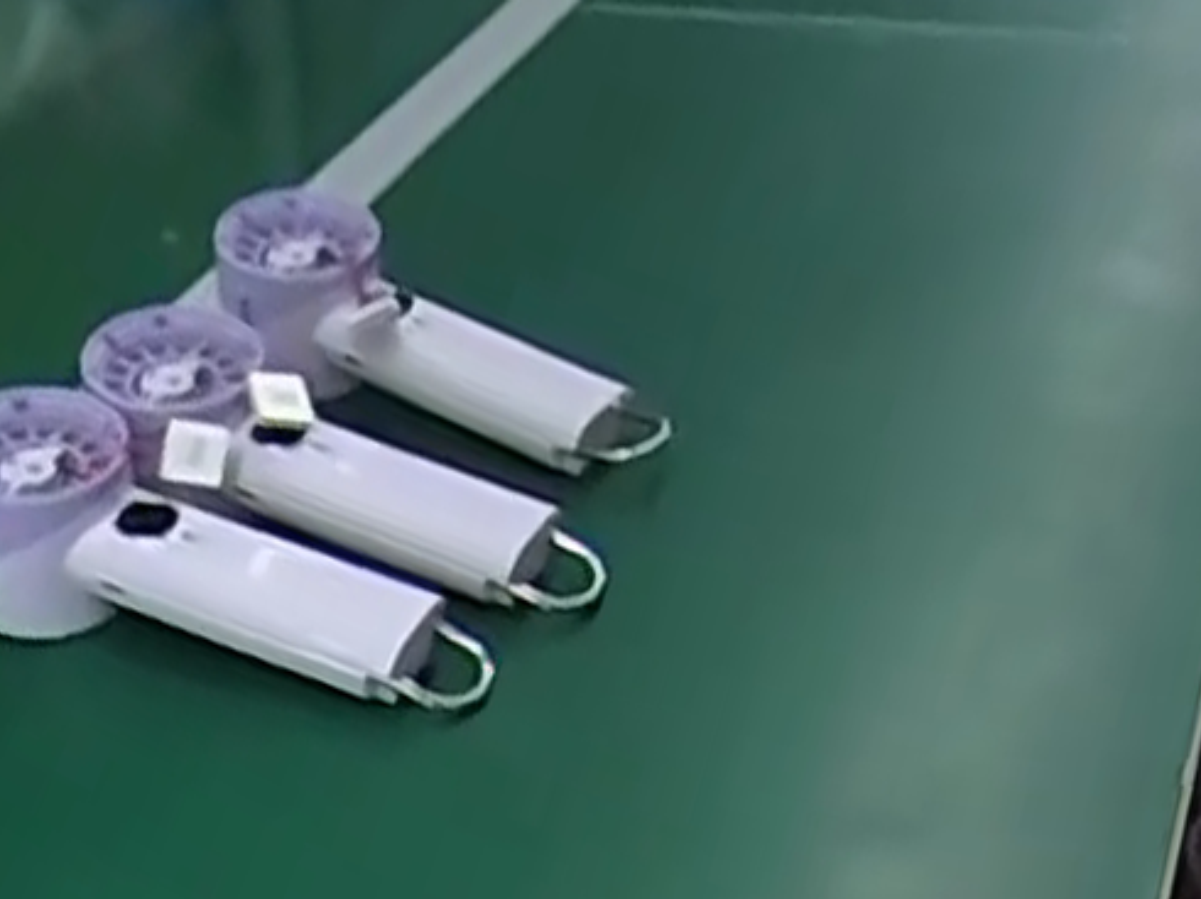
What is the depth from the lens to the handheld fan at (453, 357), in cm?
67.2
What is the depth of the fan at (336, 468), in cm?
60.4
